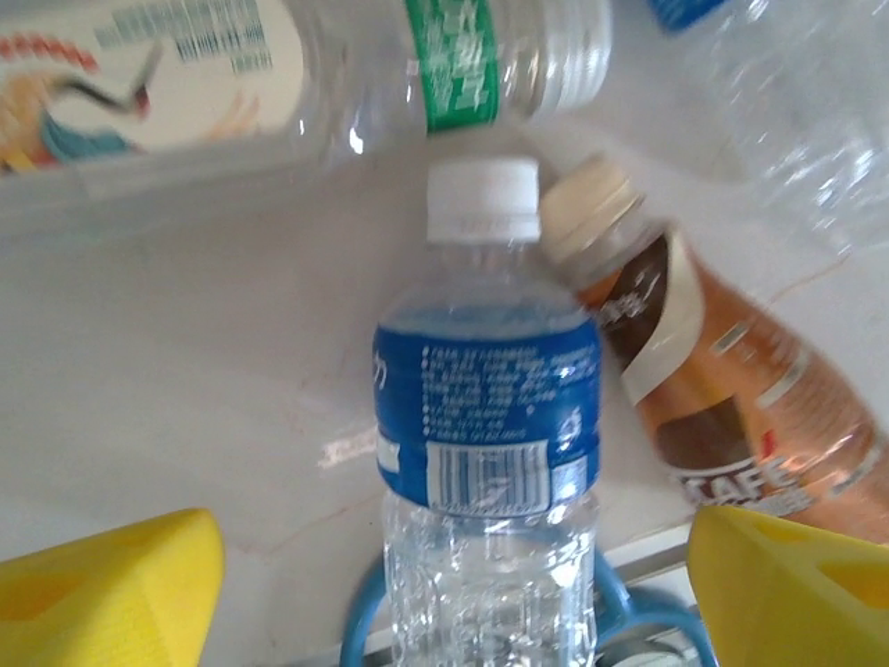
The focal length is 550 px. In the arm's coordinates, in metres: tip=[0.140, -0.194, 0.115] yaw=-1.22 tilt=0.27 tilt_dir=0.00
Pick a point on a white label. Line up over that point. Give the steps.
White label: at (109, 77)
Going straight down, the gripper lands at: (438, 448)
Error right in the picture ≈ -0.065 m
Error up in the picture ≈ 0.082 m
Picture right, in the arm's axes = (cos(yaw), sin(yaw)) = (cos(-1.22), sin(-1.22)) = (0.344, -0.939)
Picture up, in the arm's axes = (-sin(yaw), cos(yaw)) = (0.939, 0.344)
Move = error right × picture right + error up × picture up = -0.065 × (0.344, -0.939) + 0.082 × (0.939, 0.344) = (0.055, 0.089) m
Target = tip + move = (0.140, -0.194) + (0.055, 0.089) = (0.195, -0.105) m
Distance to move = √(0.055² + 0.089²) = 0.105 m
Already lined up (within 0.02 m)? 0.105 ≥ 0.02, so no
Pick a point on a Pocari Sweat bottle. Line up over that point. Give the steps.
Pocari Sweat bottle: at (486, 353)
Going straight down, the gripper lands at: (438, 448)
Error right in the picture ≈ 0.010 m
Error up in the picture ≈ 0.023 m
Picture right, in the arm's axes = (cos(yaw), sin(yaw)) = (cos(-1.22), sin(-1.22)) = (0.344, -0.939)
Picture up, in the arm's axes = (-sin(yaw), cos(yaw)) = (0.939, 0.344)
Move = error right × picture right + error up × picture up = 0.010 × (0.344, -0.939) + 0.023 × (0.939, 0.344) = (0.025, -0.001) m
Target = tip + move = (0.140, -0.194) + (0.025, -0.001) = (0.165, -0.195) m
Distance to move = √(0.025² + (-0.001)²) = 0.025 m
Already lined up (within 0.02 m)? 0.025 ≥ 0.02, so no
